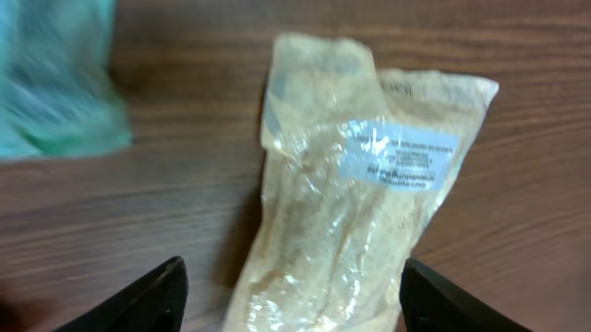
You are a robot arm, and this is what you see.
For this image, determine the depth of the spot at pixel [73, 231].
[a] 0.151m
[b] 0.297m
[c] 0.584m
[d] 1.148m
a

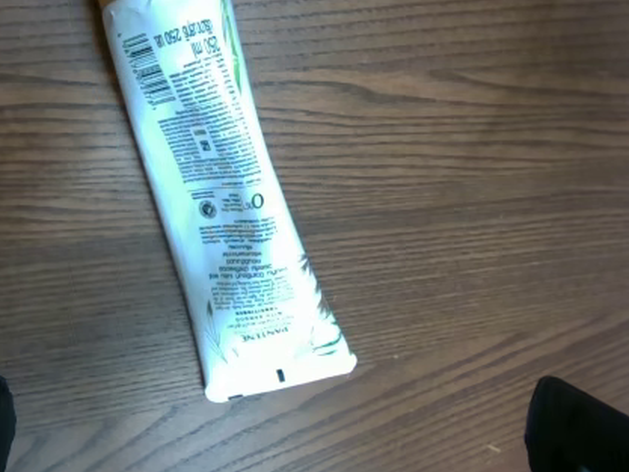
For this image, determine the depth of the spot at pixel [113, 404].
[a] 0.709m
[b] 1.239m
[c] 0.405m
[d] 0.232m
d

